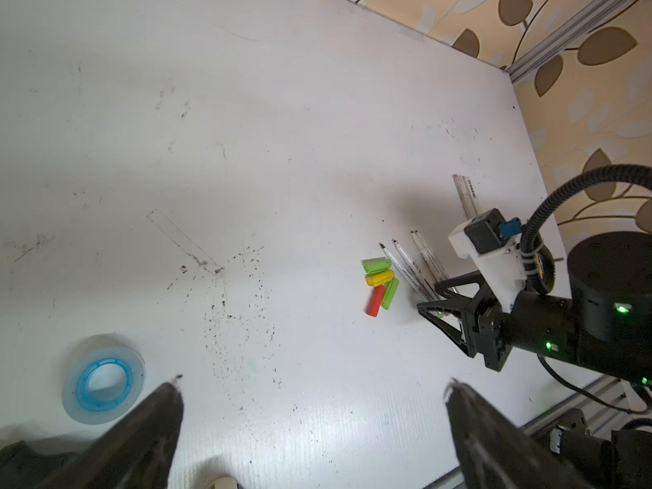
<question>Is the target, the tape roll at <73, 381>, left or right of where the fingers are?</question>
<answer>left</answer>
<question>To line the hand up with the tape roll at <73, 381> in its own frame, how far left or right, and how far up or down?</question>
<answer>17.8 cm left, 8.8 cm down</answer>
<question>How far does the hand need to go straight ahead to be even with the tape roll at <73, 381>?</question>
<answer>7.9 cm</answer>
